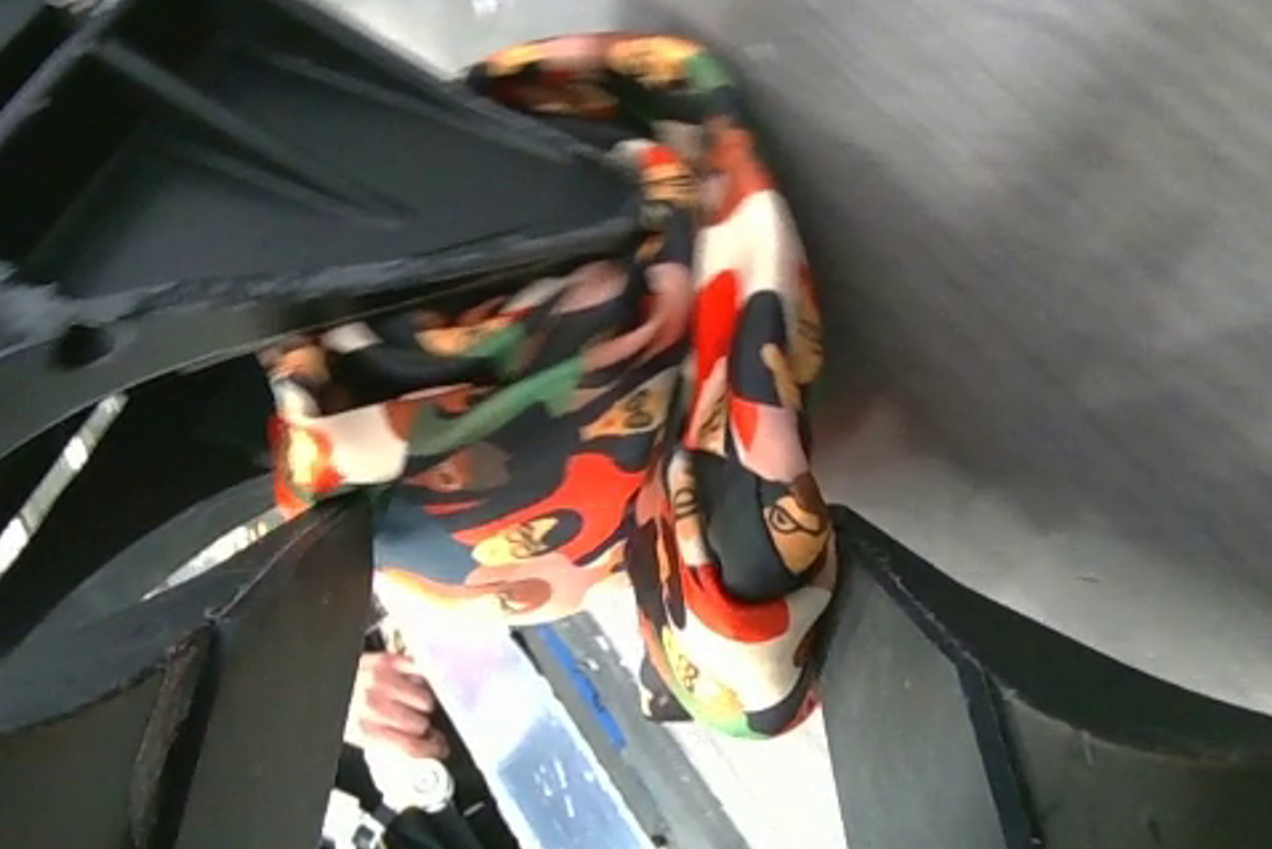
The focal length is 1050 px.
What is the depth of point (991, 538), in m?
0.140
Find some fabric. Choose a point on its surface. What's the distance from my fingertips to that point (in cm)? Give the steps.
Where the fingertips would meet: at (577, 526), depth ≈ 14.9 cm
Fabric: at (584, 429), depth ≈ 14.6 cm
Ahead = object depth − fingertip depth = 14.6 − 14.9 = -0.3 cm
Right of the fingertips ≈ 0.1 cm
Down from the fingertips ≈ -1.4 cm
Straight-line distance = √(ahead² + right² + down²) = √((-0.3)² + 0.1² + (-1.4)²) = 1.4 cm
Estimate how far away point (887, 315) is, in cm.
13.8
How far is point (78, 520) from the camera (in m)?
0.172
